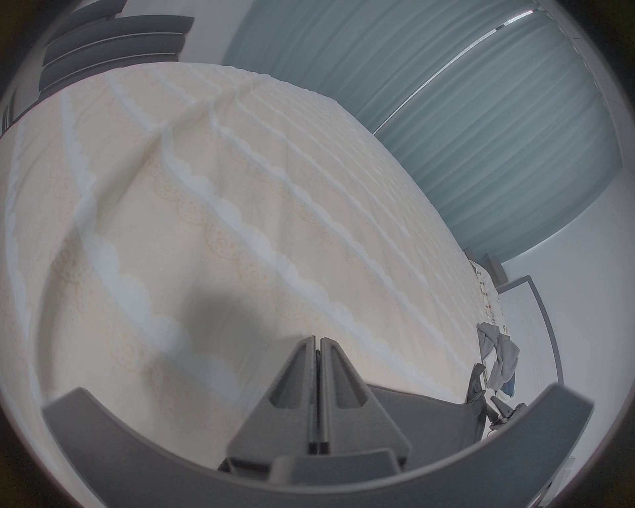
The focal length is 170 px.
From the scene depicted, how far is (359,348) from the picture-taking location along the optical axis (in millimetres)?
125

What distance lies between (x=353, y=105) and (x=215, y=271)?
1432 mm

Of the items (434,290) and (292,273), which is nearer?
(292,273)

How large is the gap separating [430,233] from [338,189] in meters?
0.379

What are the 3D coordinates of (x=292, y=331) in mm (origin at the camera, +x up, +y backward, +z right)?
(-49, -102, -15)

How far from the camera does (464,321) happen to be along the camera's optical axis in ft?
1.122

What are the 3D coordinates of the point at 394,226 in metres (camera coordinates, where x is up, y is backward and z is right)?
(0.049, -0.282, 0.137)

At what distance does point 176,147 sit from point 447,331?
17.39 inches

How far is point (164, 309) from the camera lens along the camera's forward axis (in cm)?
6.6

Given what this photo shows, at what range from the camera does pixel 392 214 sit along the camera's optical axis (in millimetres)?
305

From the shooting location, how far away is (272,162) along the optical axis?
166mm

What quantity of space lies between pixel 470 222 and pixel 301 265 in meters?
1.699

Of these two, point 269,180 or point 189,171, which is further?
point 269,180

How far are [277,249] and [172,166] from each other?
0.346ft

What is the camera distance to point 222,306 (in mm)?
85

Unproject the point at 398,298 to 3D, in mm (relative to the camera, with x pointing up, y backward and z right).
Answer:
(-53, -189, 98)

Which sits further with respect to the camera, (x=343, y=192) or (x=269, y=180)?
(x=343, y=192)

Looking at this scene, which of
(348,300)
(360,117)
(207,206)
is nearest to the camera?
(207,206)

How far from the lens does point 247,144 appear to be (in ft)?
0.516

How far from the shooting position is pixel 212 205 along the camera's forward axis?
106 millimetres

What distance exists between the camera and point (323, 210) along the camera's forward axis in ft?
0.582

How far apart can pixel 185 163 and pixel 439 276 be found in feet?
1.500

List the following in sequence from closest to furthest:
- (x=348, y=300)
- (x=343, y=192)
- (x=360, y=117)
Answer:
(x=348, y=300) → (x=343, y=192) → (x=360, y=117)
